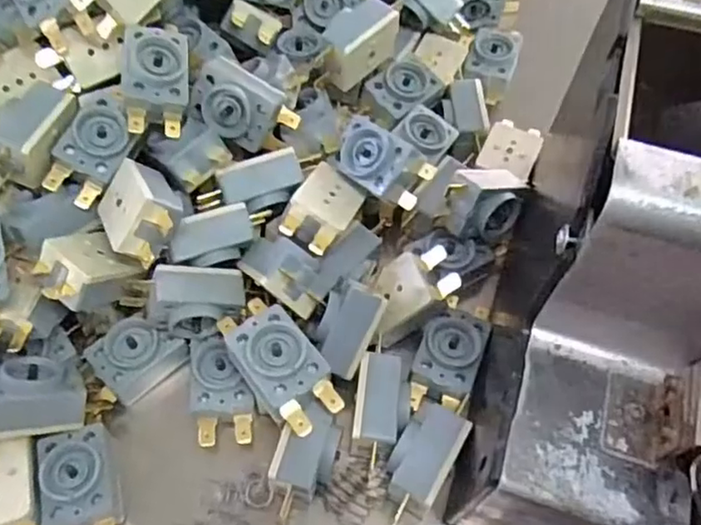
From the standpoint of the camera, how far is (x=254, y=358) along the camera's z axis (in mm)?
241

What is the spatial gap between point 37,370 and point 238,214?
0.333 ft

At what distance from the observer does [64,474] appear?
0.782 feet

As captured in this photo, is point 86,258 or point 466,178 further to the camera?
point 466,178

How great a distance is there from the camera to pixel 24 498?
0.759 feet

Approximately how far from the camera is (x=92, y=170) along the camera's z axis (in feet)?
0.86

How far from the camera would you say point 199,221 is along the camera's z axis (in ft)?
0.86

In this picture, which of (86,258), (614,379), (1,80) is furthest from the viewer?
(1,80)

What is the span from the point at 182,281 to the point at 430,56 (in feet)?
0.63

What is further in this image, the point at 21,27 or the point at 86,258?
the point at 21,27

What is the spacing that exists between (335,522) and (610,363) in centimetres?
12.1

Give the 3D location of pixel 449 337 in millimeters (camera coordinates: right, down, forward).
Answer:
(42, 32, 277)

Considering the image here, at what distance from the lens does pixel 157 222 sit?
23.6 cm

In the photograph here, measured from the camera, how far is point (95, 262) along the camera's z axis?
246mm

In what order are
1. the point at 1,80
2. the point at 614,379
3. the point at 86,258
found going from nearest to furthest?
the point at 614,379 → the point at 86,258 → the point at 1,80

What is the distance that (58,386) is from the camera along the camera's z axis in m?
0.24

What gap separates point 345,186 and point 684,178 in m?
0.15

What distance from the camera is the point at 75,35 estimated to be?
0.28m

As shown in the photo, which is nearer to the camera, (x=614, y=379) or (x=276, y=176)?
(x=614, y=379)

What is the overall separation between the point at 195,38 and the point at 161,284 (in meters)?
0.12

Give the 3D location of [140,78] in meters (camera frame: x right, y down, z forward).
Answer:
(-0.087, -0.076, 0.260)

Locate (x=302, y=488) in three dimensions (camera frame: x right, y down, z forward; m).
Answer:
(-0.018, 0.084, 0.238)

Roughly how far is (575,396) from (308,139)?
0.530 feet
